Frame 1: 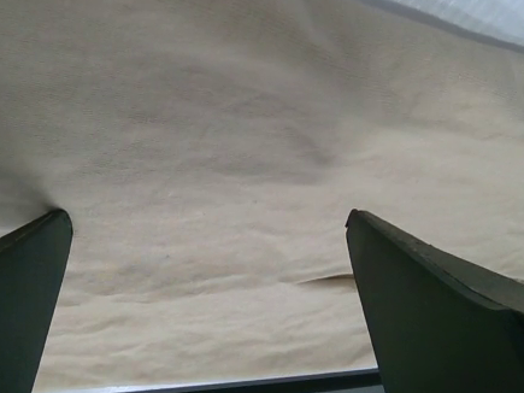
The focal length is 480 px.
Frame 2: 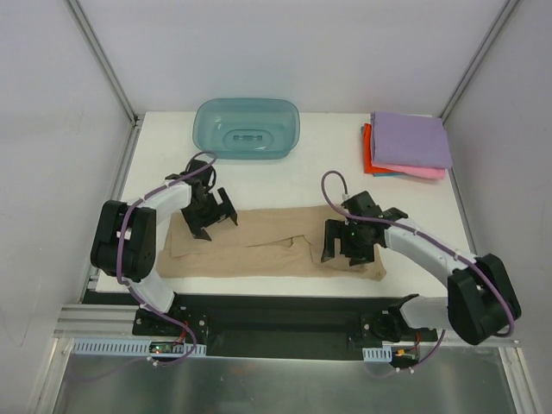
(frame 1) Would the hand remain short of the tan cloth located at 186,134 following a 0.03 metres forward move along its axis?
No
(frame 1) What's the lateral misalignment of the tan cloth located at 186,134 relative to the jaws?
Left: 0.003 metres
